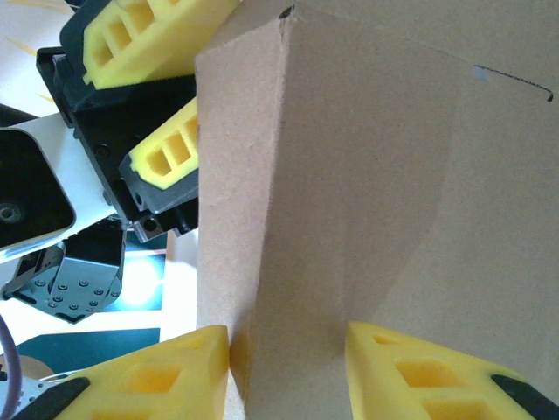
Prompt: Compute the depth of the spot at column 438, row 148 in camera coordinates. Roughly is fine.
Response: 10 cm.

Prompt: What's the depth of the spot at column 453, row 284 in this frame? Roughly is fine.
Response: 11 cm.

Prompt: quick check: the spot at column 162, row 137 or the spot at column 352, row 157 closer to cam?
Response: The spot at column 352, row 157.

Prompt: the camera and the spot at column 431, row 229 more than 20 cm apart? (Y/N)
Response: N.

